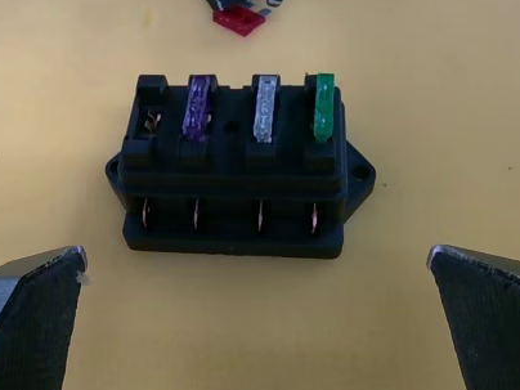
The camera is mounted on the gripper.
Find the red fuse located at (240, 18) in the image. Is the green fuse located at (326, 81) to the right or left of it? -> right
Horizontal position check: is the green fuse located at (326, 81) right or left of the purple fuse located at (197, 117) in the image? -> right
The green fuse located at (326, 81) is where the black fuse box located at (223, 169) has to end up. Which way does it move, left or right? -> right
